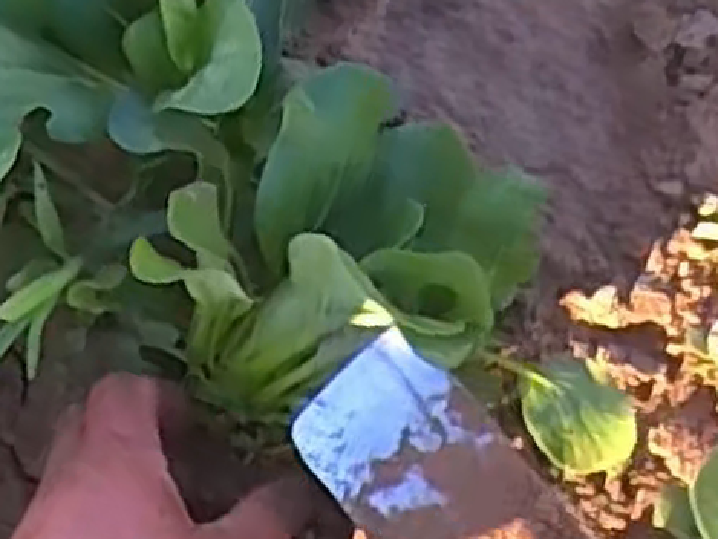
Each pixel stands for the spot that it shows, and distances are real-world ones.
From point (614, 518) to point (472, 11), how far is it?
208 mm

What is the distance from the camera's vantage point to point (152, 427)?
399 millimetres

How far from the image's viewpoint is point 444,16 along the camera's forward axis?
1.611 ft

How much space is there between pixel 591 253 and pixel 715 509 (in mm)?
138

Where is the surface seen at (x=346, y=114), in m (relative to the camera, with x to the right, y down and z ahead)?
(-0.004, -0.053, 0.405)

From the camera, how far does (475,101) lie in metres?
0.486

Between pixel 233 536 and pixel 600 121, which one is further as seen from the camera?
pixel 600 121

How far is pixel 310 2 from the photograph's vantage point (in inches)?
19.32

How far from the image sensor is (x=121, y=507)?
0.368m

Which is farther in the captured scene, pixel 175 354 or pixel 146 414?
pixel 175 354

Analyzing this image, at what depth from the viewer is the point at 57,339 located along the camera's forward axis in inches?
18.29

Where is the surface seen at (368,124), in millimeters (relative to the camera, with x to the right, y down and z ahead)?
(3, -51, 419)

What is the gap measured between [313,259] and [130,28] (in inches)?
4.25

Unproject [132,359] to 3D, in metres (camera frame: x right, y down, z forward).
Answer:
(-0.085, 0.034, 0.450)

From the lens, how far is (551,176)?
477 millimetres

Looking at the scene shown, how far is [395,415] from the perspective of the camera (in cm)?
38.5

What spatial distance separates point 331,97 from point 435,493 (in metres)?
0.133

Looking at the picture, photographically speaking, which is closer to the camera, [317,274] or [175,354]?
[317,274]

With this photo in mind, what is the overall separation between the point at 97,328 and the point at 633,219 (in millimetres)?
214

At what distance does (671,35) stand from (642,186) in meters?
0.063

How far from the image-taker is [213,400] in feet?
1.470
